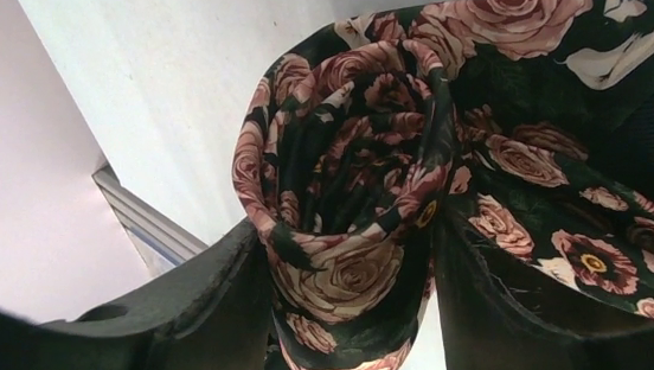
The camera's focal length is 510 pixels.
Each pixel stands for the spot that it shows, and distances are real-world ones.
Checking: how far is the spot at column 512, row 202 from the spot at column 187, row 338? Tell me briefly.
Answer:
~10.3 cm
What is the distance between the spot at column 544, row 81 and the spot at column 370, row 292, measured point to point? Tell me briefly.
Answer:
About 6.3 cm apart.
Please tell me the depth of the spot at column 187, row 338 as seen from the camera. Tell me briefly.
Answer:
6.7 cm, roughly.
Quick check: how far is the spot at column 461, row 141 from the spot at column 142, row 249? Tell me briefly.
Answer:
Just about 50.9 cm.
